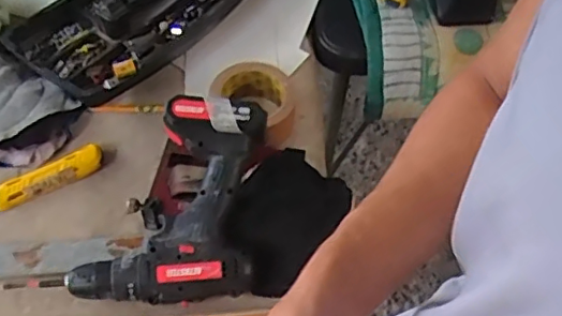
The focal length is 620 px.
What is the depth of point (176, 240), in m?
0.58
